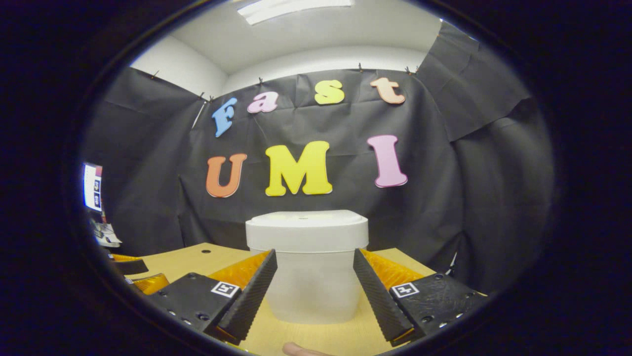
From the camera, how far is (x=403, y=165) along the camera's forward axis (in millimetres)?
704

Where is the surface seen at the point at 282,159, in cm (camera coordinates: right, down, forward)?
(-19.2, -15.3, 83.1)

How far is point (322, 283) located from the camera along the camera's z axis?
0.699ft

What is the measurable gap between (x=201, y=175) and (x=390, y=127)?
4.047 ft

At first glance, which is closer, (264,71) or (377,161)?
(377,161)

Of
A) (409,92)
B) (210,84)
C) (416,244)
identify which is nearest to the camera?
(416,244)

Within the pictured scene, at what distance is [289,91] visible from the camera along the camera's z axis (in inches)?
36.04

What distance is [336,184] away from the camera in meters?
0.77

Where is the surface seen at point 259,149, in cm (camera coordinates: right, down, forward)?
(-33.8, -23.2, 86.2)

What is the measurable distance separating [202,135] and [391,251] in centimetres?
154.1

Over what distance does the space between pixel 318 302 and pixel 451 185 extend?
86.5 cm

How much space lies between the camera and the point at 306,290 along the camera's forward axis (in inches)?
8.36

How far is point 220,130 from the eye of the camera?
935 mm

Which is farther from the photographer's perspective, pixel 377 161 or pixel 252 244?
pixel 377 161

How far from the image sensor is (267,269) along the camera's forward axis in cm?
11.7

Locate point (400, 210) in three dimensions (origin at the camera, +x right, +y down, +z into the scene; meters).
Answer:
(0.415, 0.147, 0.700)

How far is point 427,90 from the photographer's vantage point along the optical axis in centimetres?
68.3

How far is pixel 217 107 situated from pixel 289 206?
3.759 feet

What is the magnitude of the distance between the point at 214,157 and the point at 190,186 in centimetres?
29.5

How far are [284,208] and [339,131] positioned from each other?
559 millimetres

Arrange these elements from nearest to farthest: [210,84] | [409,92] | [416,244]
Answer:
[416,244] → [409,92] → [210,84]

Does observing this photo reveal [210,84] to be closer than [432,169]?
No

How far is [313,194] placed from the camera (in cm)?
78.5
